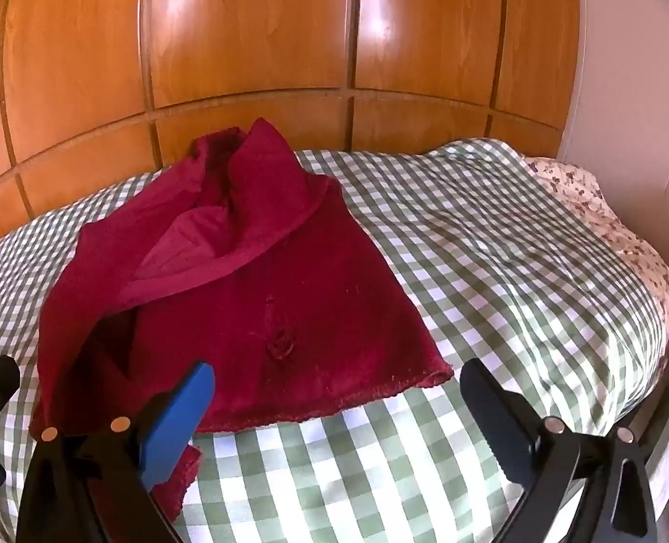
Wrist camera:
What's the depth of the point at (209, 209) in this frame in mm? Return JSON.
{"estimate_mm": 333}

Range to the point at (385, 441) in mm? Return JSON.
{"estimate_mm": 164}

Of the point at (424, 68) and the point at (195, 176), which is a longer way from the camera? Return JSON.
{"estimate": "point at (424, 68)"}

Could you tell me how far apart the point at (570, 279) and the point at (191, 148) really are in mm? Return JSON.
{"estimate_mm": 675}

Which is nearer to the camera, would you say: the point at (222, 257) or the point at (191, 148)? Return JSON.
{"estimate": "point at (222, 257)"}

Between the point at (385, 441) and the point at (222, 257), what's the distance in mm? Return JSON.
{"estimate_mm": 205}

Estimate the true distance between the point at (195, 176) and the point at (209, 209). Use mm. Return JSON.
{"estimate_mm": 120}

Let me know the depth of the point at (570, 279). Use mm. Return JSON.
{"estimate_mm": 294}

